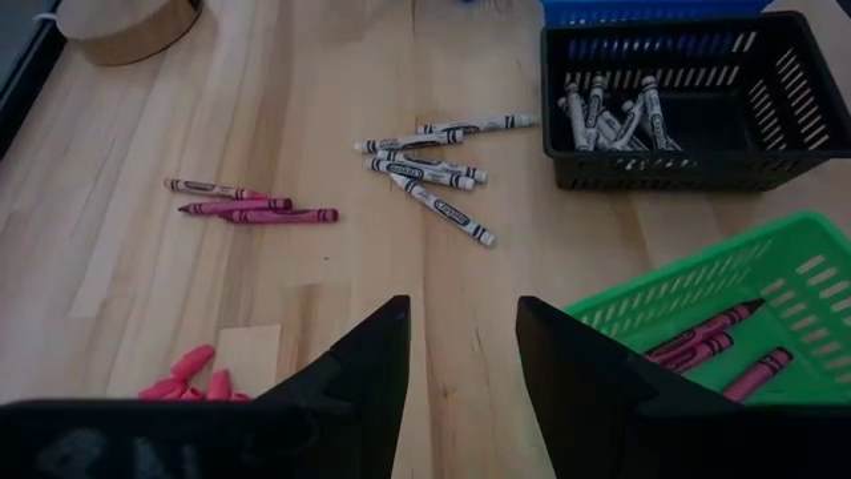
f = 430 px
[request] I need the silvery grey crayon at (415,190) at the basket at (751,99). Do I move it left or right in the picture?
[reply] right
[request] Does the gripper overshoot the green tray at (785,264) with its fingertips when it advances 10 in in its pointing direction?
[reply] Yes.
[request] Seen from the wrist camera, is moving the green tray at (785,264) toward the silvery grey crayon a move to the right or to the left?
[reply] left
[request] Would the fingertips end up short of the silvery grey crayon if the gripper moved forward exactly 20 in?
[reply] No.
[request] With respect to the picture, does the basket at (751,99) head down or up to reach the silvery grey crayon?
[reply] down
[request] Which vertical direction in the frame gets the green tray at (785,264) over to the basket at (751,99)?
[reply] up
